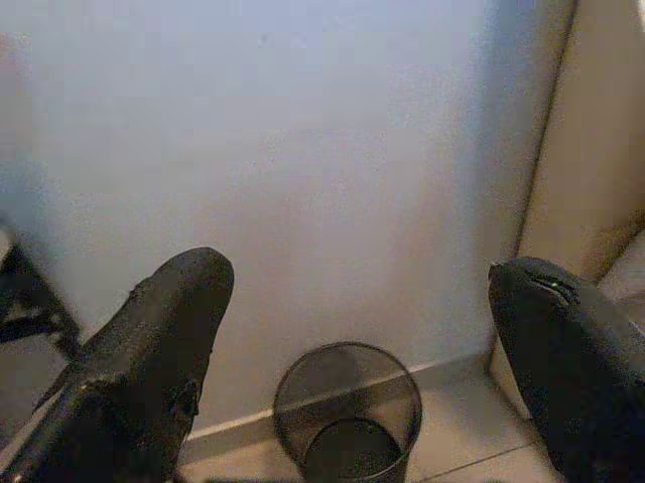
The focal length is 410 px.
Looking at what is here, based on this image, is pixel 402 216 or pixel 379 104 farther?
pixel 402 216

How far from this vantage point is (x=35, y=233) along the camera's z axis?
0.488 m

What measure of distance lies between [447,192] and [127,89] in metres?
0.442

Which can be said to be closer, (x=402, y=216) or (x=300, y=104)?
(x=300, y=104)

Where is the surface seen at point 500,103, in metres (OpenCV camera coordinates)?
(0.235, -0.186, 0.550)

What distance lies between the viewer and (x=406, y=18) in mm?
456

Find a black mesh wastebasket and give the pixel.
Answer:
[348,413]

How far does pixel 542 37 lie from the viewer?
0.510 m

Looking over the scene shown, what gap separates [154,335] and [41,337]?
570mm

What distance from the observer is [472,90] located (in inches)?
20.83

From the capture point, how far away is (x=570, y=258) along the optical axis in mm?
623

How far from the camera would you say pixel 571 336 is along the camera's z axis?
0.070 meters

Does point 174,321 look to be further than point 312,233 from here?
No

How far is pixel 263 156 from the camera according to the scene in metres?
0.508

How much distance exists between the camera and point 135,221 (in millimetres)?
514

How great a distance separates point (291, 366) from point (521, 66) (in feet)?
1.980

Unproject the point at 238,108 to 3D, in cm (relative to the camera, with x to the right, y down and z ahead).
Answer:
(-9.8, -15.1, 46.6)

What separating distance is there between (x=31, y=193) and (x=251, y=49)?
0.295 m
